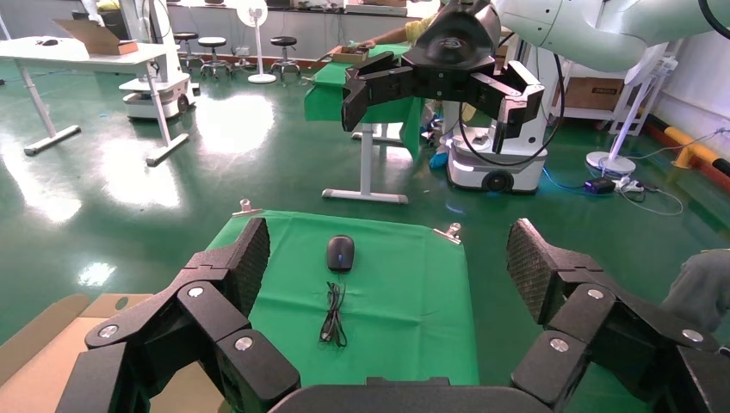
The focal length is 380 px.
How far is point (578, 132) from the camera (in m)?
3.461
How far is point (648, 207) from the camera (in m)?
2.349
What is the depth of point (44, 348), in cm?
63.0
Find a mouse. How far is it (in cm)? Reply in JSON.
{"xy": [341, 253], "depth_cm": 85.1}
